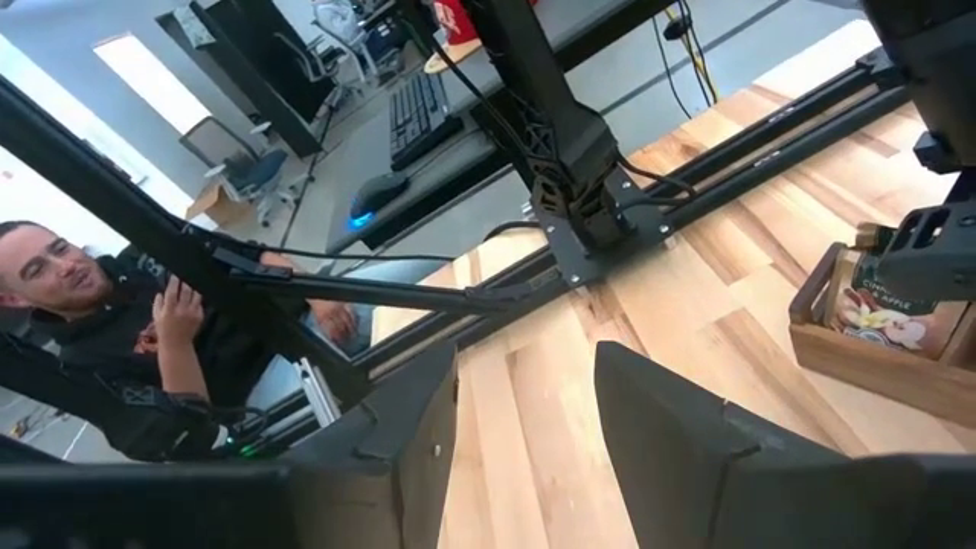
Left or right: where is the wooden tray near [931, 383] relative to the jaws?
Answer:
Right.
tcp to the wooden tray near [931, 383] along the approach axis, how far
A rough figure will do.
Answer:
About 6 inches.
